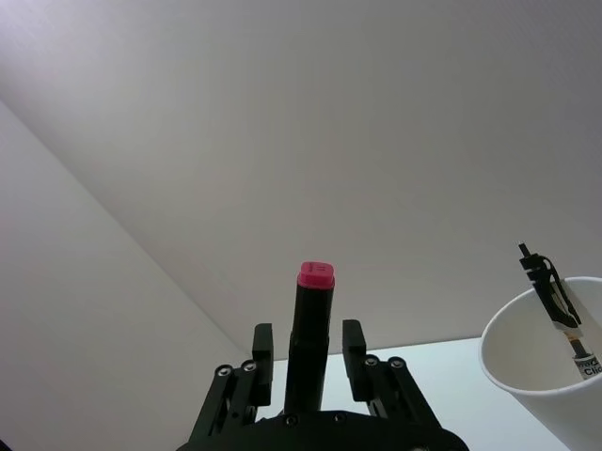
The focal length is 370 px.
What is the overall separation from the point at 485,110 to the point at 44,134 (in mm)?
784

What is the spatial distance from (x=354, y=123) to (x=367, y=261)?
7.07 inches

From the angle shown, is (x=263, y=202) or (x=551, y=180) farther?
(x=263, y=202)

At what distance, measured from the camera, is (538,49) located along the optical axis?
23.1cm

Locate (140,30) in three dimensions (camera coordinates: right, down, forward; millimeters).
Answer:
(-176, -218, 408)

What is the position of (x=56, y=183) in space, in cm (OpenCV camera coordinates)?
(-48.6, -8.5, 73.9)

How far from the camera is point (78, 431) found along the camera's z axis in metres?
0.628

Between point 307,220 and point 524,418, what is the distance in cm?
29.0

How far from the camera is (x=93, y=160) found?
0.675 meters

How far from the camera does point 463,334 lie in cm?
43.5

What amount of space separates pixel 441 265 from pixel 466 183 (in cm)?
10.7

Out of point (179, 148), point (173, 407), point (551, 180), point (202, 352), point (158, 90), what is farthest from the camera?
point (202, 352)

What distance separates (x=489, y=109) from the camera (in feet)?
0.882

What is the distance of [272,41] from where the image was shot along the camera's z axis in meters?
0.330

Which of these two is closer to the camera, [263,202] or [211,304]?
[263,202]

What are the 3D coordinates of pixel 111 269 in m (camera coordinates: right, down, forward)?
(-0.382, 0.089, 0.751)

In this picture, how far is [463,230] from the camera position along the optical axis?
13.70 inches

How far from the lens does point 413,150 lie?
0.324 meters

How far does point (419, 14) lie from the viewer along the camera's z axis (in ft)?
0.834

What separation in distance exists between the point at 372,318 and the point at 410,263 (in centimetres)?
13.7

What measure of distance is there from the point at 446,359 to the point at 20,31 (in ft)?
2.441

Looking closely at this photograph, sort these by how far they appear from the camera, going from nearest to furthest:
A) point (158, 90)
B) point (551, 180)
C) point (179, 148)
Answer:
point (551, 180) → point (158, 90) → point (179, 148)

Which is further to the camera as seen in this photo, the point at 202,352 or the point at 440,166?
the point at 202,352
